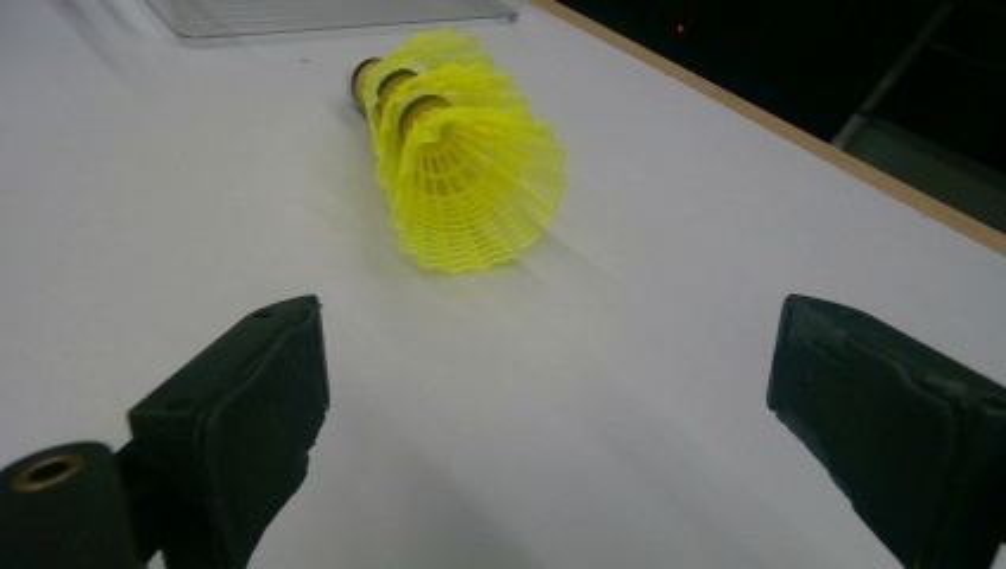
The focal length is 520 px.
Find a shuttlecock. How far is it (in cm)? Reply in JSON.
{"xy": [470, 157], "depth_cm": 20.5}
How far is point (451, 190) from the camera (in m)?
0.207
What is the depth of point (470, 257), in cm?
19.9
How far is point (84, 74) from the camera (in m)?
0.235
